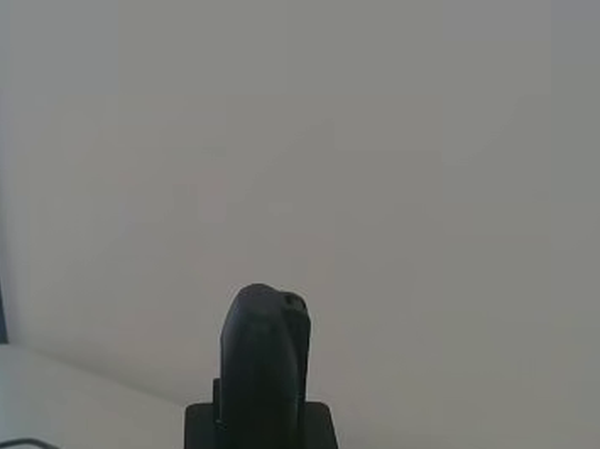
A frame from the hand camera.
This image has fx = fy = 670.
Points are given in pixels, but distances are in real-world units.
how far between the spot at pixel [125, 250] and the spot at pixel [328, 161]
9.9in
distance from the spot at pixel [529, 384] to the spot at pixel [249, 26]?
13.0in
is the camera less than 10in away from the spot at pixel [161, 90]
no
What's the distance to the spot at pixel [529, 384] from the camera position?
17.3in
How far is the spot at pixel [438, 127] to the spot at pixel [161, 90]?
10.2in
